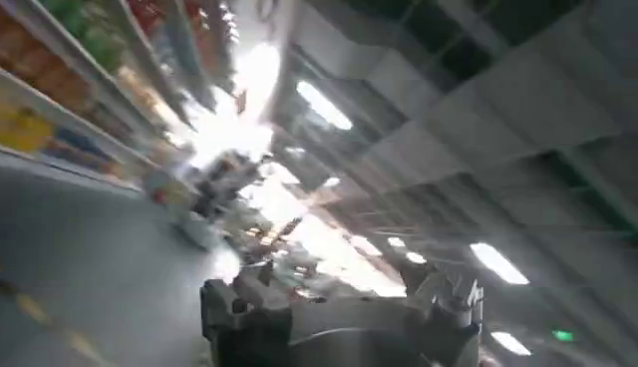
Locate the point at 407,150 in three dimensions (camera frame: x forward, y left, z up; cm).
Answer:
(537.6, -136.9, 64.9)

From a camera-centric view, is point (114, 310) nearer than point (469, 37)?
Yes

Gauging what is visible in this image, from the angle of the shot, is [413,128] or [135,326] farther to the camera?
[413,128]

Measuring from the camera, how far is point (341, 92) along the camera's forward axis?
577.8 cm

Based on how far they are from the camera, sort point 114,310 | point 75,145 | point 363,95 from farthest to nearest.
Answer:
point 363,95, point 75,145, point 114,310

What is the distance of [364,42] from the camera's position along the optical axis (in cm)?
449.4

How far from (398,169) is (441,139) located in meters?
1.692

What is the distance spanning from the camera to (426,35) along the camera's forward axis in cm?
415.7

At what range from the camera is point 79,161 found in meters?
2.519

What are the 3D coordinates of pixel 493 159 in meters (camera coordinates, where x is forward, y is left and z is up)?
(3.930, -2.044, 0.370)

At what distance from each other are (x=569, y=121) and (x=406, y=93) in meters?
2.528

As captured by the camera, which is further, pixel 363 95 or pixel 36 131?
pixel 363 95

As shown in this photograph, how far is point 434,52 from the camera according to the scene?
426.5 centimetres

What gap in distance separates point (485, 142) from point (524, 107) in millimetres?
768

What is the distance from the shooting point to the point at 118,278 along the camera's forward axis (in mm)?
1705

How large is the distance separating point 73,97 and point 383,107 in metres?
4.726

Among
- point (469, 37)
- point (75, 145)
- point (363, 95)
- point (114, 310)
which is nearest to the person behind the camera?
point (114, 310)

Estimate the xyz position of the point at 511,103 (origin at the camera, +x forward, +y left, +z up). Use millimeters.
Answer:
(3185, -1836, 843)

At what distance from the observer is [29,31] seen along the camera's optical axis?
148.1cm

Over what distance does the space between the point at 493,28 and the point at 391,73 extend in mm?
1754

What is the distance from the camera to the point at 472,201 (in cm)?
582.4

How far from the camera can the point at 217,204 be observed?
564.5 centimetres

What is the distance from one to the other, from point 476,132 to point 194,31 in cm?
312.1
